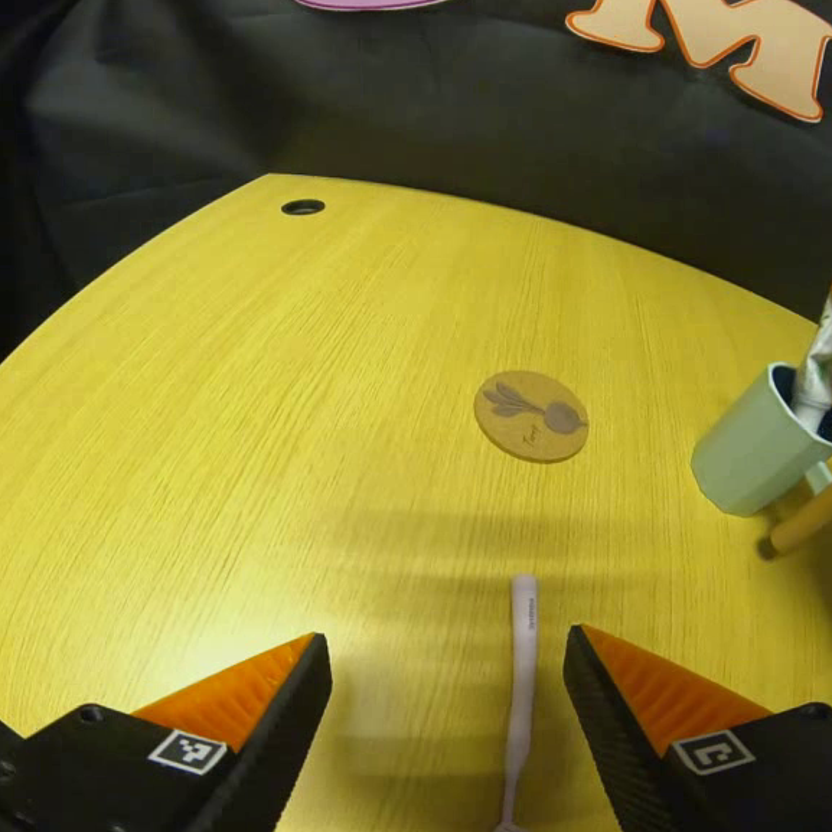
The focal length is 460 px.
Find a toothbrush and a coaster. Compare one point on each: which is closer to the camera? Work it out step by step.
Toothbrush: pixel (519, 705), depth ≈ 16.9 cm
Coaster: pixel (532, 417), depth ≈ 28.1 cm
Comparison: 16.9 < 28.1
Closer: toothbrush
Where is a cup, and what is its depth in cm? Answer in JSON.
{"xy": [757, 453], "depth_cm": 23.9}
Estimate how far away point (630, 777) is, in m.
0.07
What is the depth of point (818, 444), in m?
0.21
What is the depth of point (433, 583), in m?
0.20
